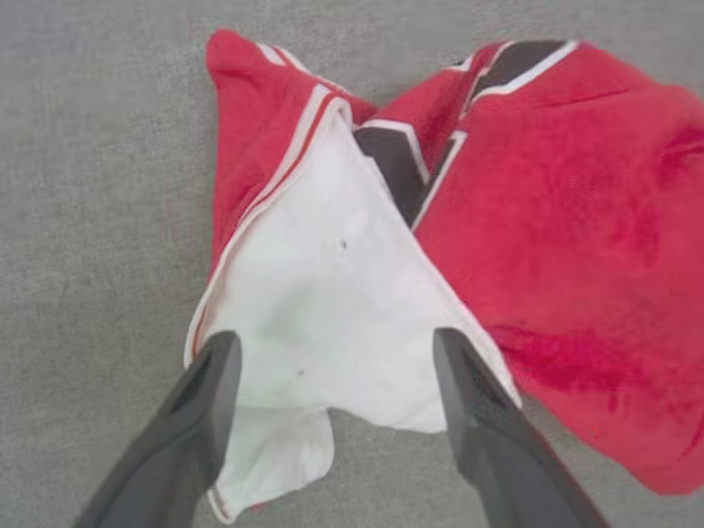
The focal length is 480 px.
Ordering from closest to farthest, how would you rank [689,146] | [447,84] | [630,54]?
1. [689,146]
2. [447,84]
3. [630,54]

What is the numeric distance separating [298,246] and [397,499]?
0.408 feet

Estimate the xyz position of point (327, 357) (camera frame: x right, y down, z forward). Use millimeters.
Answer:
(-8, 31, 162)

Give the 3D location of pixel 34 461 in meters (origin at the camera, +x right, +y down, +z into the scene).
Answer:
(-0.135, 0.084, 0.201)

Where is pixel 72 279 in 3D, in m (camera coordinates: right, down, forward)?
(-0.124, 0.007, 0.211)

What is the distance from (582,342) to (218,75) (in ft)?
0.556

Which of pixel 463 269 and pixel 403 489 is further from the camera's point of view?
pixel 403 489

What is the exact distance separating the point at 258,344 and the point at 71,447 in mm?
107

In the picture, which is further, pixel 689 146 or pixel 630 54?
pixel 630 54

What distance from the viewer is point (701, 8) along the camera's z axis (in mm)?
246

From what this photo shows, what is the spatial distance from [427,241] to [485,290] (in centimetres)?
2.3

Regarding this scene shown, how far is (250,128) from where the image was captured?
7.64 inches

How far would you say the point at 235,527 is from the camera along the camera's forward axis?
0.203 meters

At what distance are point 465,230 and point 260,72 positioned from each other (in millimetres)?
103

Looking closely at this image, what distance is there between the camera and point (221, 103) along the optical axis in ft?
0.655

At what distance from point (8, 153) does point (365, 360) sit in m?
0.194

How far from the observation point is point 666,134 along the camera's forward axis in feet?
0.431

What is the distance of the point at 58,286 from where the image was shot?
0.211m

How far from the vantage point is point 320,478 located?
0.629 ft

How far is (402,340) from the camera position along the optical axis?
0.153 metres

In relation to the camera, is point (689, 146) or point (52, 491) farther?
point (52, 491)

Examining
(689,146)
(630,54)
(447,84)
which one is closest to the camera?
(689,146)

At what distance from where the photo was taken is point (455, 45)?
0.235 meters
